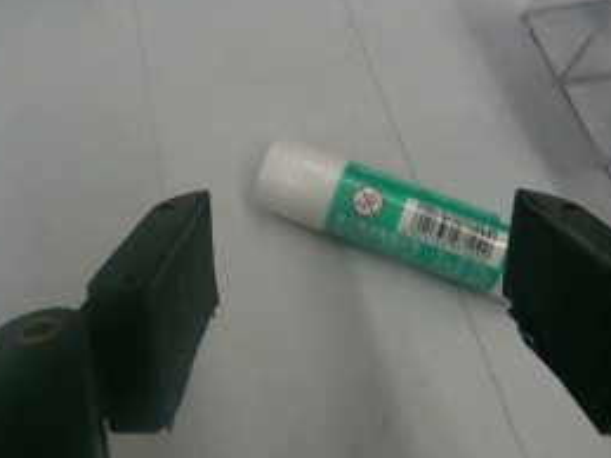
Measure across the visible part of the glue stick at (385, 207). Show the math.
Real span ≈ 2.4 cm
Edges: (370, 249), (396, 181)
Apparent span = √((396 − 370)² + (249 − 181)²) = 73 px
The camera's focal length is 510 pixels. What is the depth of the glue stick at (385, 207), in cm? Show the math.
Depth = focal length × real span ÷ apparent span = 510 × 2.4 ÷ 73 = 16.8 cm
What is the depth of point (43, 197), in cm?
18.5
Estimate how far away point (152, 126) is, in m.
0.199
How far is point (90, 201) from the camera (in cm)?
18.4
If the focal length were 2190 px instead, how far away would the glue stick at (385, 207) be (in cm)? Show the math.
Depth = focal length × real span ÷ apparent span = 2190 × 2.4 ÷ 73 = 72.0 cm
